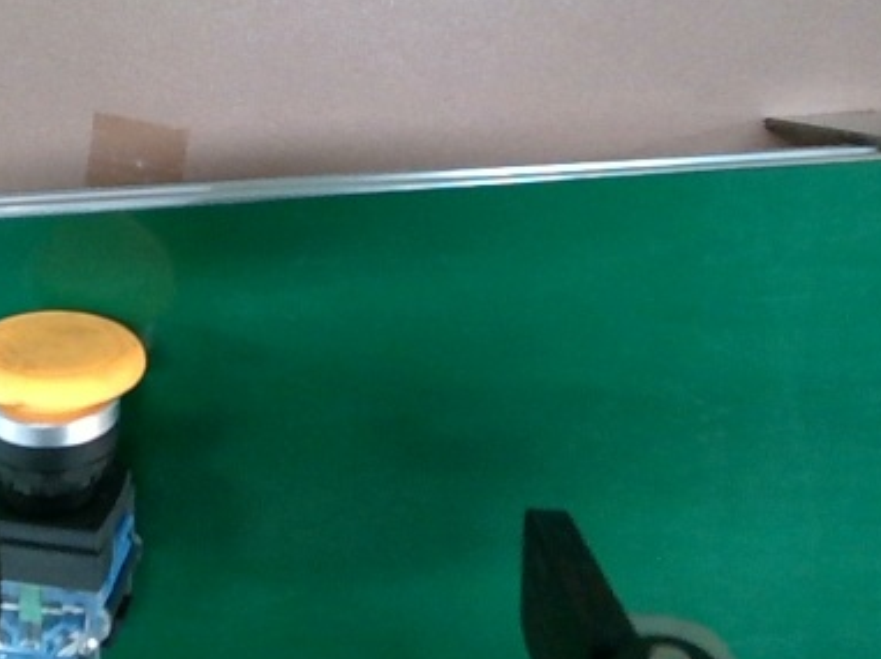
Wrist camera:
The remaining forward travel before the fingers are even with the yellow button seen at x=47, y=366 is 2.6 centimetres.
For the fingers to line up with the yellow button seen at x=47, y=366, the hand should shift 4.7 centimetres to the left.
